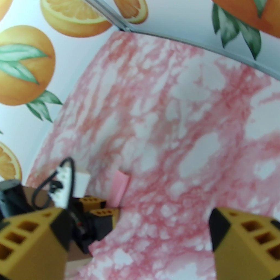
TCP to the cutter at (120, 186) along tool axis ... 19 cm
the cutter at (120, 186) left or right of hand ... left
